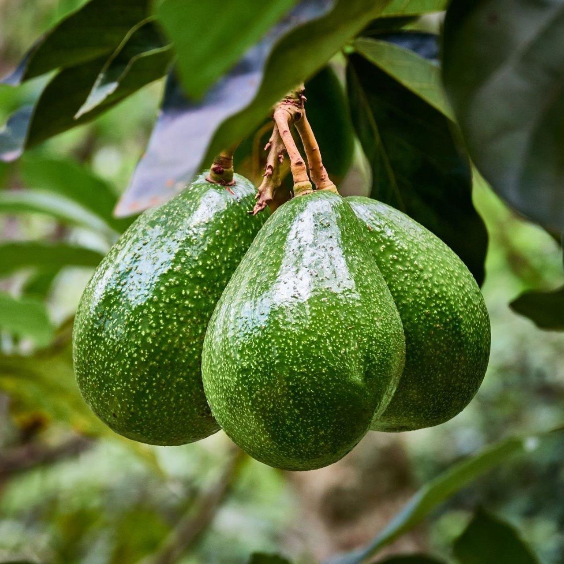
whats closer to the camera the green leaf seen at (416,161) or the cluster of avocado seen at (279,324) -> The cluster of avocado.
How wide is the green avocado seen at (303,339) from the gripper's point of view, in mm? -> 79 millimetres.
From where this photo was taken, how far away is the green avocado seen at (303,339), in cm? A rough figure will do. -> 42 centimetres.
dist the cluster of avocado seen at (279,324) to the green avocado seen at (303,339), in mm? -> 12 millimetres.
